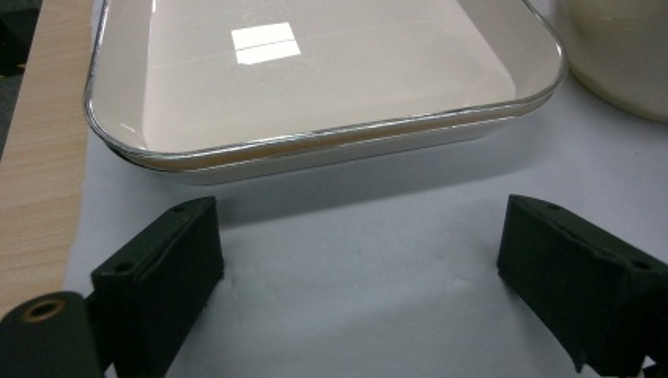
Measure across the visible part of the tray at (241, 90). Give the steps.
True span ≈ 13.7 cm
Edge pixels: (85, 92), (552, 92)
Span in pixels = 552 − 85 = 467 px
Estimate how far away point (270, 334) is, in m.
0.091
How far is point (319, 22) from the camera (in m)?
0.155
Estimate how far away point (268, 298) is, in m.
0.096
